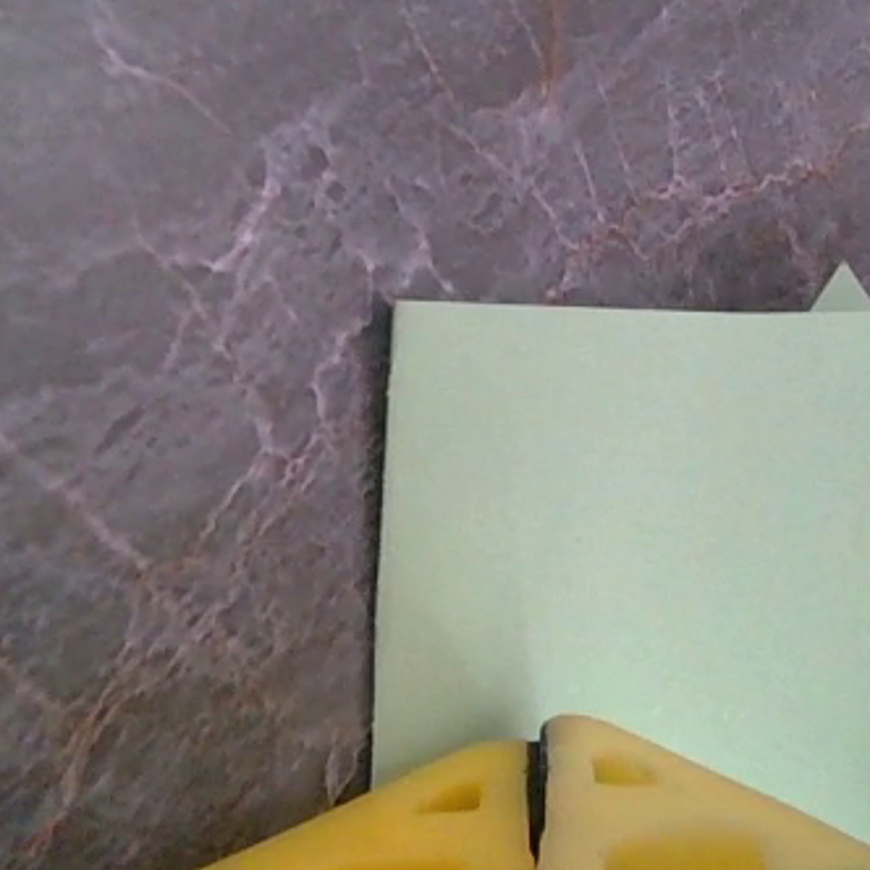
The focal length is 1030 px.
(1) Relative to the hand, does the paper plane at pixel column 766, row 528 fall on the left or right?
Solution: right
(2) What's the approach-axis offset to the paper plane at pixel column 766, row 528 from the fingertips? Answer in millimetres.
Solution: ~21 millimetres
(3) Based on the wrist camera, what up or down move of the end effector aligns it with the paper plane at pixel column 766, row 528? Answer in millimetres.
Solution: 14 millimetres up
